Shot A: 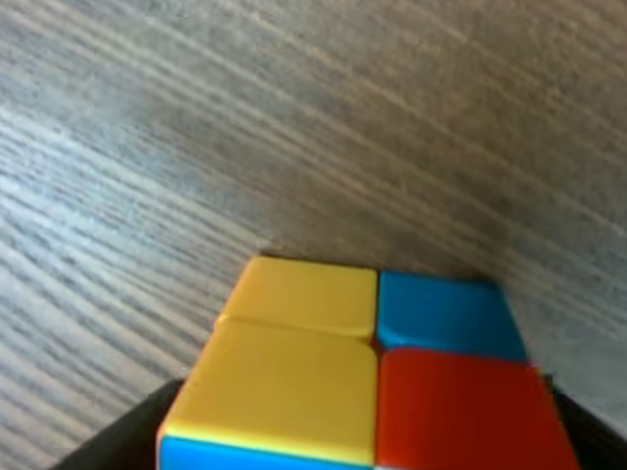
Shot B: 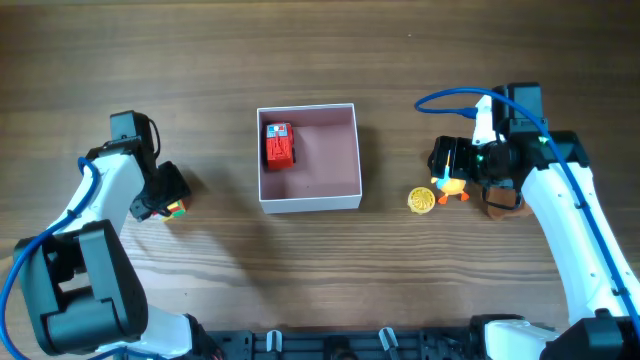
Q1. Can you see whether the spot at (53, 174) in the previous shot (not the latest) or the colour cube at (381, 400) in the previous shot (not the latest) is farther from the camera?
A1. The more distant is the spot at (53, 174) in the previous shot (not the latest).

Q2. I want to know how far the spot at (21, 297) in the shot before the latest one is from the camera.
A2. 12.2 cm, roughly.

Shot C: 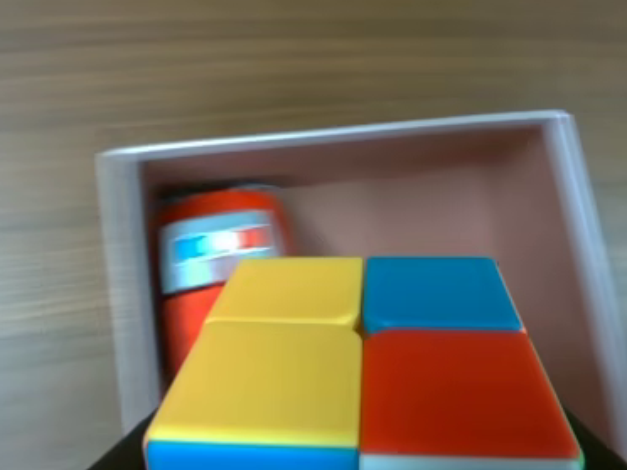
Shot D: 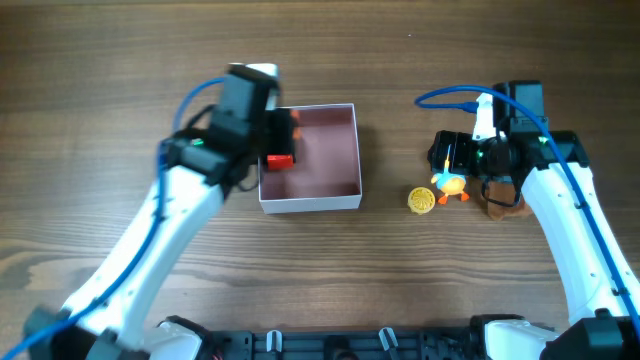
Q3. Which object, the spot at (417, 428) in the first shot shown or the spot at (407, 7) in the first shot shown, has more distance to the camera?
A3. The spot at (407, 7) in the first shot shown, it's more distant.

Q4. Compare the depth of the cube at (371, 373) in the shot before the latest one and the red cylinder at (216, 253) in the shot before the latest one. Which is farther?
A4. the red cylinder

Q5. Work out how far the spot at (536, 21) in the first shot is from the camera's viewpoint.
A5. The camera is 8.6 cm from the spot at (536, 21) in the first shot.

